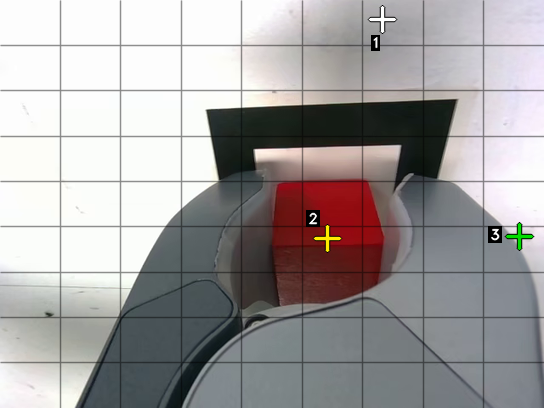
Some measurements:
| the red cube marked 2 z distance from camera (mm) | 123 |
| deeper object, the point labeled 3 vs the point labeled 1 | point labeled 3 |
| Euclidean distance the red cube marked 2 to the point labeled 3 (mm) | 106 |
